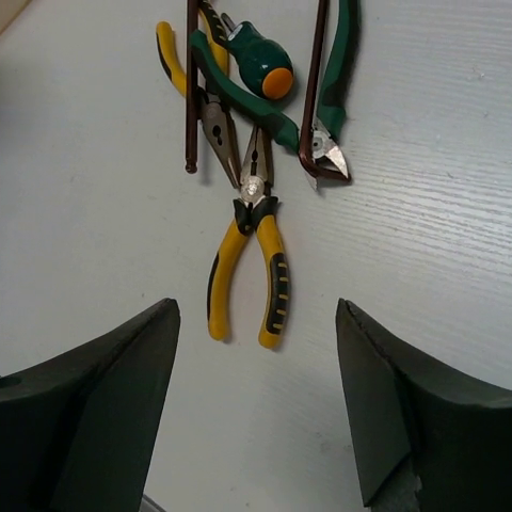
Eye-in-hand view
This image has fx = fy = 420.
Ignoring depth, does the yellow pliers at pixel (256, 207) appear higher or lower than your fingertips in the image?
higher
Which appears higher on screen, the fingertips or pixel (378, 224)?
pixel (378, 224)
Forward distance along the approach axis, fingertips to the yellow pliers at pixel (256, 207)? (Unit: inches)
4.7in
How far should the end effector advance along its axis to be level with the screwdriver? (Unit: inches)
7.1in
